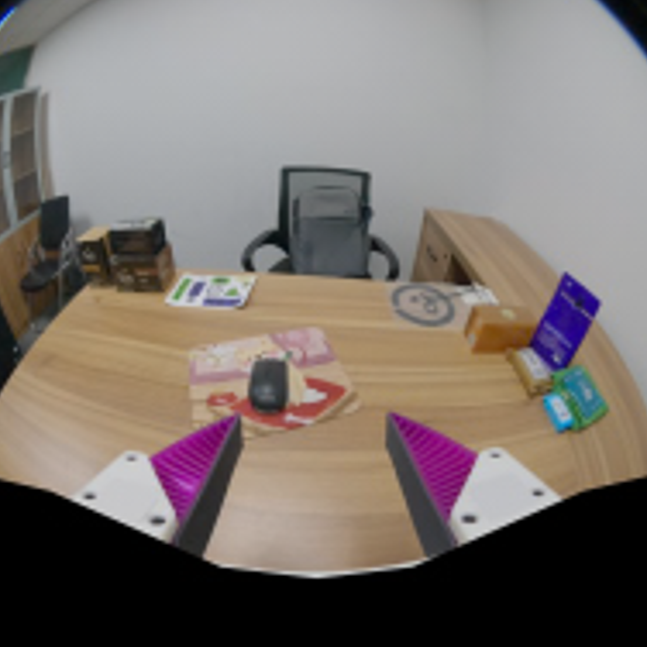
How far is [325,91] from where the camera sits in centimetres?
131.8

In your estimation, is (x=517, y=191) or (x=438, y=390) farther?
(x=517, y=191)

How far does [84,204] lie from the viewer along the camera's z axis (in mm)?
1606

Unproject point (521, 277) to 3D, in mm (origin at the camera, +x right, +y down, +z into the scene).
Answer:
(685, -149, 868)

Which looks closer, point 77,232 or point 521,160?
point 521,160

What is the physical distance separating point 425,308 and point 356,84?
1436mm

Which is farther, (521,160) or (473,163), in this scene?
(473,163)

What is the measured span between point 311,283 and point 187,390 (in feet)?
1.32

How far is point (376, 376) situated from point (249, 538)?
1.100 ft

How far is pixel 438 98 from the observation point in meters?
1.30

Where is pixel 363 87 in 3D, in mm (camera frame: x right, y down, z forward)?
(234, -1320, 1301)

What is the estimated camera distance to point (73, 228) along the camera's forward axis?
1.71 meters

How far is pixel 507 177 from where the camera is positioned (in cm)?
126.2

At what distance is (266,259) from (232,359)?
61.05 inches

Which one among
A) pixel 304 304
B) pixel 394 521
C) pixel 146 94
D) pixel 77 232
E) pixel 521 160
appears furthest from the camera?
pixel 77 232

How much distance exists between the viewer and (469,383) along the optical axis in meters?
0.50

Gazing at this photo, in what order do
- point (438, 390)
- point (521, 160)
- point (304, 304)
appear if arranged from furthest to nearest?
1. point (521, 160)
2. point (304, 304)
3. point (438, 390)

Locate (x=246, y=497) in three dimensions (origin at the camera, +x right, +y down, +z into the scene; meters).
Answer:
(-0.097, 0.224, 0.330)

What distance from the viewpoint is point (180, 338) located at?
54.8 centimetres

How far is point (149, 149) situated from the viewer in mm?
1455

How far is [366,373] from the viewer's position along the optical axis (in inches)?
20.38

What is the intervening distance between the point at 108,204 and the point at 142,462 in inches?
91.89

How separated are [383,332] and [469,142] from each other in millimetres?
1617
